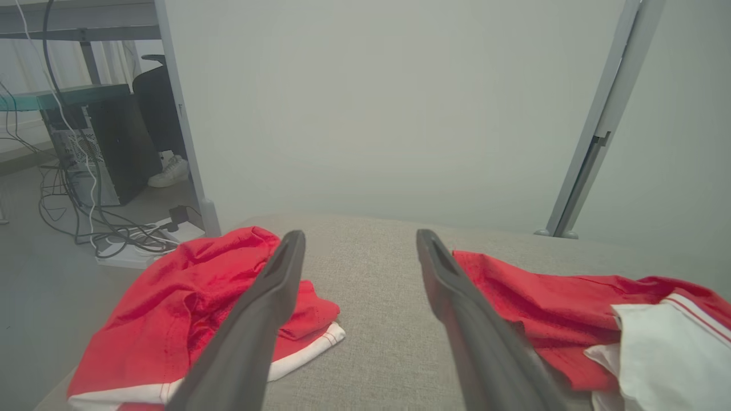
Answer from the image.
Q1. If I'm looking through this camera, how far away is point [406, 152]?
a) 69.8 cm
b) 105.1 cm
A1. a

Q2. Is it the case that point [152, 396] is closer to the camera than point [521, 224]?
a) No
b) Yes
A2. b

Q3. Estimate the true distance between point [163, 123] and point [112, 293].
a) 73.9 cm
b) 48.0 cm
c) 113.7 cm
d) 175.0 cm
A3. c

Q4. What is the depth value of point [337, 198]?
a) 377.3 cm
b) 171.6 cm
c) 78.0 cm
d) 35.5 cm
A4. c

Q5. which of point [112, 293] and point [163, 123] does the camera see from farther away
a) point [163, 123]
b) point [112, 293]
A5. a

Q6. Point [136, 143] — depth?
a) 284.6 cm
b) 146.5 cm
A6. b

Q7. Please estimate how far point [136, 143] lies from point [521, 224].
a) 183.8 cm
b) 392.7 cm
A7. a

